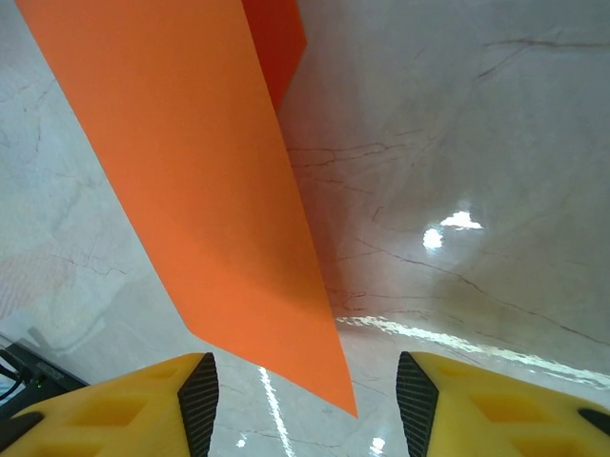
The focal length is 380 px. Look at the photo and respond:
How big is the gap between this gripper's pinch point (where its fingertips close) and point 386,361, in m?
0.036

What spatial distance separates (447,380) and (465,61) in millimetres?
60

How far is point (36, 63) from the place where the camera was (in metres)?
0.135

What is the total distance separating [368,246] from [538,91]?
5.1cm

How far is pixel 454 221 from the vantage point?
8.4 centimetres

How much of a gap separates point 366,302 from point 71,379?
14.47 inches

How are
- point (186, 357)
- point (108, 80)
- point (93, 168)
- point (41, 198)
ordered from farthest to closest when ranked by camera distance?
point (41, 198) > point (93, 168) > point (108, 80) > point (186, 357)

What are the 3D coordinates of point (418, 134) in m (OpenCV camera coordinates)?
(0.025, -0.020, 0.078)

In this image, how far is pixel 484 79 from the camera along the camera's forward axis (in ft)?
0.221

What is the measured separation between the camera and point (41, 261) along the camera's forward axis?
9.39 inches

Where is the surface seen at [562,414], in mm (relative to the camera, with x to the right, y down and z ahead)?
(43, 30, 60)

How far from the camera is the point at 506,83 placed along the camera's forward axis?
66mm

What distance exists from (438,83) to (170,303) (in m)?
0.149

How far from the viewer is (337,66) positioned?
80 mm

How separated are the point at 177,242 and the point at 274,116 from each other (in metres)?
0.073

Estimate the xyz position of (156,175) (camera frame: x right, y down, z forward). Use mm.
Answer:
(-49, -18, 127)

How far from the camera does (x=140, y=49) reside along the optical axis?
101mm

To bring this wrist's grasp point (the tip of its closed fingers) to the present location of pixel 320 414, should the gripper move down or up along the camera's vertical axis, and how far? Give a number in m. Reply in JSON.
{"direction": "down", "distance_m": 0.041}

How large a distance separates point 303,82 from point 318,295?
0.061 meters

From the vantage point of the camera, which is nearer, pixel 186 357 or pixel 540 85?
pixel 540 85

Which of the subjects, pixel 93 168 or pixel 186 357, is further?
pixel 93 168

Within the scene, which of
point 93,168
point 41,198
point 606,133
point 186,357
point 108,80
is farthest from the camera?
point 41,198

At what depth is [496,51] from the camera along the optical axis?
0.064 m

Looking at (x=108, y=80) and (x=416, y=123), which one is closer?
(x=416, y=123)

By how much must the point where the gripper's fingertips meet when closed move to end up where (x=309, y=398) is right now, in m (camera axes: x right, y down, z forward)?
(0.002, 0.034, 0.059)

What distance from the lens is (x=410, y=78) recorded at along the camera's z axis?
0.074 meters

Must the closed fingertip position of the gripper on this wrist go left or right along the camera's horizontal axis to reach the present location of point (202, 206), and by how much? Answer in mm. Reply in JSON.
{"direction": "left", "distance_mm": 33}
